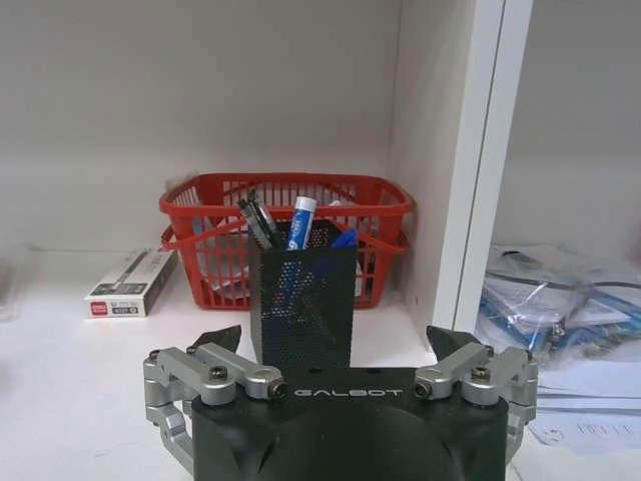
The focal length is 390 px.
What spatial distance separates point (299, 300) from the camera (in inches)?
11.13

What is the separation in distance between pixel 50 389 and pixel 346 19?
474 millimetres

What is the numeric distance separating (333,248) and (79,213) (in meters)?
0.428

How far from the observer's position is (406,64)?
0.436 meters

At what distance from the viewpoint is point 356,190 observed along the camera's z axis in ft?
1.714

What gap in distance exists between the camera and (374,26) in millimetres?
465

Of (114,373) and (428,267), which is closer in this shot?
(114,373)

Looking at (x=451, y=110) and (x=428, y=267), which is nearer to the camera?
(x=451, y=110)

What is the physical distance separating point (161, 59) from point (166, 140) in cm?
9.6

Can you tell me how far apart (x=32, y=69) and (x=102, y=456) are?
46.6 cm

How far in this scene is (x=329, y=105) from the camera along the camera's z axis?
49.4 centimetres

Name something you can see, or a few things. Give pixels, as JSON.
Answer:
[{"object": "mesh pen cup", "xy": [302, 292]}]

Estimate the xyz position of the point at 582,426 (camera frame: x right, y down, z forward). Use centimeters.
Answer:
(18.3, 12.6, 26.8)

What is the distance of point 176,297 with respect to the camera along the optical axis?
431 millimetres

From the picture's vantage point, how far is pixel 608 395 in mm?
286

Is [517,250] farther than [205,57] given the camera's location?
Yes

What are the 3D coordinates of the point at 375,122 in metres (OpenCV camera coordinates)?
(0.076, -0.157, 0.504)

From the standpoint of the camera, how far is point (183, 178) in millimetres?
520
